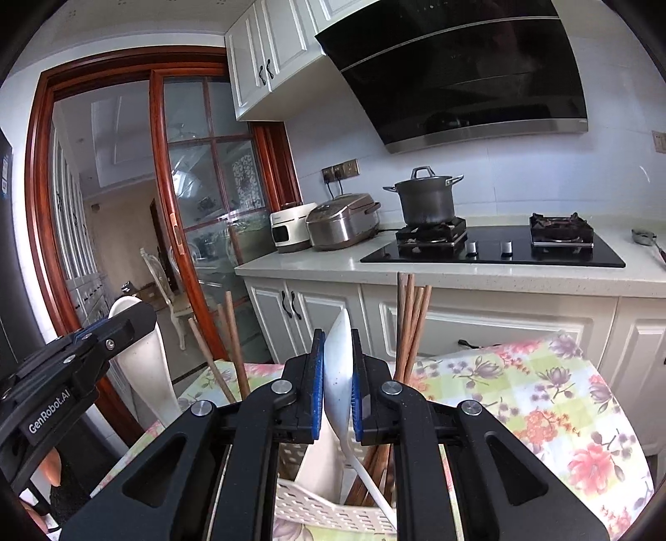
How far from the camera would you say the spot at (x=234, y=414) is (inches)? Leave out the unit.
2.8
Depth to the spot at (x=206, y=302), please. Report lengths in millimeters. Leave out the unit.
1287
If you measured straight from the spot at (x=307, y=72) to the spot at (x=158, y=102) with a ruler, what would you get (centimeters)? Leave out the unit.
87.6
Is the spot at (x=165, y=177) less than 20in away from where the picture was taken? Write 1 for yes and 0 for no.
0
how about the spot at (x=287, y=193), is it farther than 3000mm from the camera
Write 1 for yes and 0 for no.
0
